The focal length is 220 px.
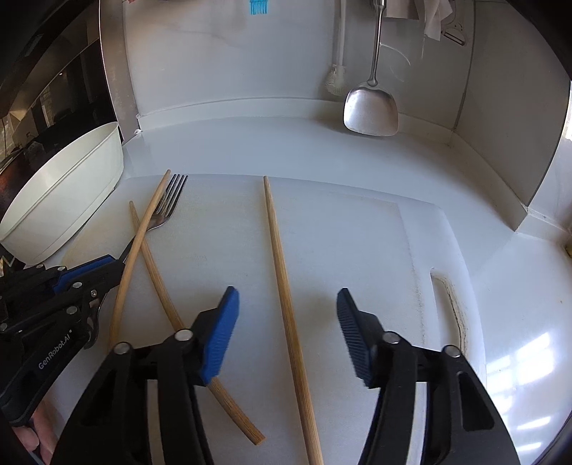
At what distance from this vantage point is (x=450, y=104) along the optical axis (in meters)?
0.29

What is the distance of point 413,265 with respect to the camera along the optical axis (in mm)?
145

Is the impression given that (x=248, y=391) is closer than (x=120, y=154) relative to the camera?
Yes

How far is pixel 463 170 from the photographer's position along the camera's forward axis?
0.28m

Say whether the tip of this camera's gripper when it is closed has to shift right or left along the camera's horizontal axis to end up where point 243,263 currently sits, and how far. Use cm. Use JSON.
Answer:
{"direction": "left", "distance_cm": 3.0}

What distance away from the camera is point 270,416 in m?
0.09

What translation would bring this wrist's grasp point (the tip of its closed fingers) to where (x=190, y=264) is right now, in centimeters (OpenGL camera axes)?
(-6.9, 2.2, -1.5)

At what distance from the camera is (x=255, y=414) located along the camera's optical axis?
0.09 m

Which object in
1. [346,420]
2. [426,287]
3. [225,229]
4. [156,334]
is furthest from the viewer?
[225,229]

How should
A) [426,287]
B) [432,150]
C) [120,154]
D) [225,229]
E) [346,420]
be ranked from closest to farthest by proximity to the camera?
[346,420], [426,287], [225,229], [120,154], [432,150]

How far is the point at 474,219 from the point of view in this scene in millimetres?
198

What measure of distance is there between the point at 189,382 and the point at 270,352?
59mm

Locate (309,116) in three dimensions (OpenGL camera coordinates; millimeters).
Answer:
(43, 247, -375)

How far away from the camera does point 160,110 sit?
0.38 metres

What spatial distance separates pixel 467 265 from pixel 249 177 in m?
0.23

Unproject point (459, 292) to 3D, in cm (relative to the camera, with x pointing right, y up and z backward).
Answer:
(13.3, -3.8, -12.9)

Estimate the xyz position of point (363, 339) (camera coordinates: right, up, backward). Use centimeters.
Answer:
(2.8, -3.6, -7.4)

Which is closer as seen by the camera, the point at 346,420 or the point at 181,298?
the point at 346,420

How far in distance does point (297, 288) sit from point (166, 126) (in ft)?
1.60

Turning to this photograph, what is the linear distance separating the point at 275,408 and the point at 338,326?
58 millimetres

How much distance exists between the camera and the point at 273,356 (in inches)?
4.19

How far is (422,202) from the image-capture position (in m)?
0.19

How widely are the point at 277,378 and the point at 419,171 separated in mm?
301

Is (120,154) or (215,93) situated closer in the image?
(120,154)

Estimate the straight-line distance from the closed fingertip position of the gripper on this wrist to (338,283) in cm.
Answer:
3.4

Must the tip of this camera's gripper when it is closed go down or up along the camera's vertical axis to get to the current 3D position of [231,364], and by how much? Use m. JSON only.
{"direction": "down", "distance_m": 0.028}

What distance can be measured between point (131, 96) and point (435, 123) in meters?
0.70
